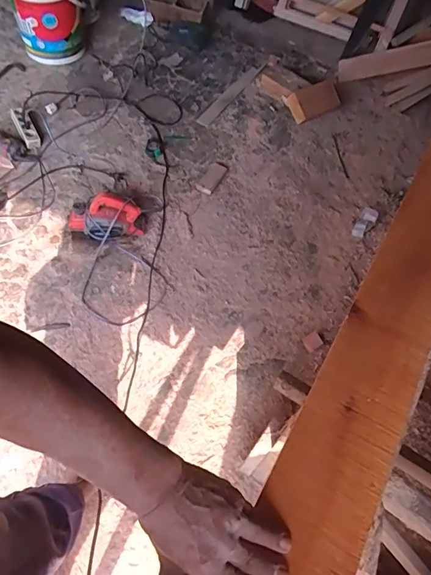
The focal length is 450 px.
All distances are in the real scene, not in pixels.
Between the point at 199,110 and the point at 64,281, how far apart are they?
1.003m

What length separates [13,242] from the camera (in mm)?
1559

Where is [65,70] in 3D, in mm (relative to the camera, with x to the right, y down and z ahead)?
(-695, -1002, 2057)

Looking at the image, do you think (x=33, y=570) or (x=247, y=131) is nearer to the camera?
(x=33, y=570)

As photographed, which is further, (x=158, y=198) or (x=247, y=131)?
(x=247, y=131)

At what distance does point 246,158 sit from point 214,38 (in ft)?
2.720

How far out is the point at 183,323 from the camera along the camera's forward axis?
58.33 inches

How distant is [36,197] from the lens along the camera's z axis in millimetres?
1696

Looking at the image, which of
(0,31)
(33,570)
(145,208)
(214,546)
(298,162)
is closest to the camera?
(214,546)

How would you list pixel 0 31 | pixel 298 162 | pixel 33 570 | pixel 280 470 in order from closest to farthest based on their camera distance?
pixel 280 470 < pixel 33 570 < pixel 298 162 < pixel 0 31

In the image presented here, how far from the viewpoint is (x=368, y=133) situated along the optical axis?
79.72 inches

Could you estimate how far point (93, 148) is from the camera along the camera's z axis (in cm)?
187.7

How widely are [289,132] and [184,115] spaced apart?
0.468 m

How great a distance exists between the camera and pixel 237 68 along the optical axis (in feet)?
7.217

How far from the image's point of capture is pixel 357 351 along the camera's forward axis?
1.942 feet

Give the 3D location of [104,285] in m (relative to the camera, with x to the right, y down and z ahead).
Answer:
(-0.377, -0.007, 1.516)

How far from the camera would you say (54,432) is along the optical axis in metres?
0.342

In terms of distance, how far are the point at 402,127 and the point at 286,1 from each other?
93.5 centimetres

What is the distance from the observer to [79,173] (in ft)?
5.808

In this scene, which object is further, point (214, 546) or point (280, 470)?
point (280, 470)

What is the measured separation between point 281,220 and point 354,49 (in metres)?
1.162

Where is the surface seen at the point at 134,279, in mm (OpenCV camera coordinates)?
(-277, -26, 1528)

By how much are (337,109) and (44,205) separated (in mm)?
1376
